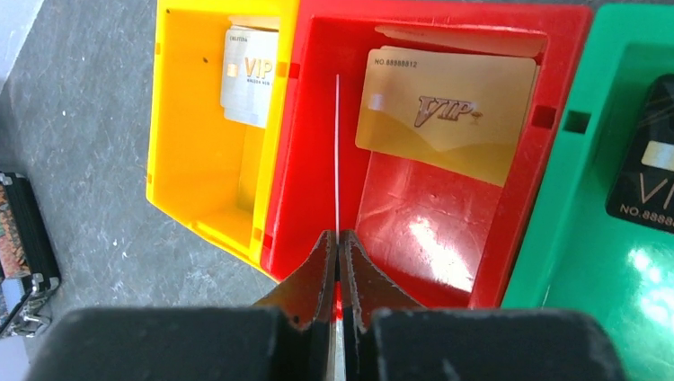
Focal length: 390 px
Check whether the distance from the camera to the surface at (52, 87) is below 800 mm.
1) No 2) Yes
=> 2) Yes
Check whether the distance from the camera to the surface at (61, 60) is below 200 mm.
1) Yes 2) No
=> 2) No
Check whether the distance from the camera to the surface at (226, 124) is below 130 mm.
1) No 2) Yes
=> 1) No
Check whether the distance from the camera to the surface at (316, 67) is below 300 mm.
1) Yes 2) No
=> 1) Yes
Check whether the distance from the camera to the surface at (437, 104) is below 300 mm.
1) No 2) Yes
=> 2) Yes
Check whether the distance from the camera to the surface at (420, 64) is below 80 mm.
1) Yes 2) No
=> 2) No
